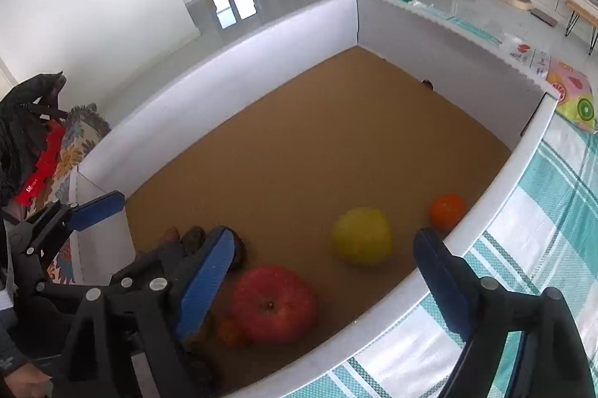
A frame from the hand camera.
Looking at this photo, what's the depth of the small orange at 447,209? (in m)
0.197
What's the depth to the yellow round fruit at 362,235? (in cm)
18.3
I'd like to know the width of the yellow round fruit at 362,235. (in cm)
4.8
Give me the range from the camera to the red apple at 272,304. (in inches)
6.0
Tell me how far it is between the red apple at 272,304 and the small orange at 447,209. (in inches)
6.2
